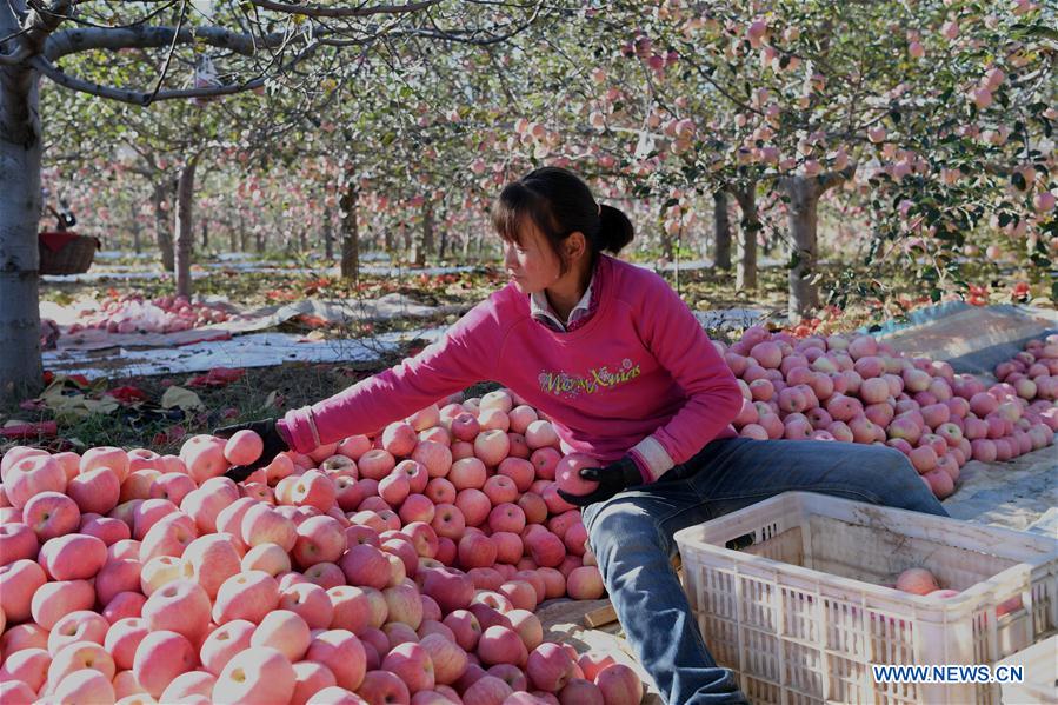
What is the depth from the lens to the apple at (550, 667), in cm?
235.7
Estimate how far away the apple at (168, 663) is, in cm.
192.8
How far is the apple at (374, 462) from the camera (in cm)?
340.8
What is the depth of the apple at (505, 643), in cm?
241.2
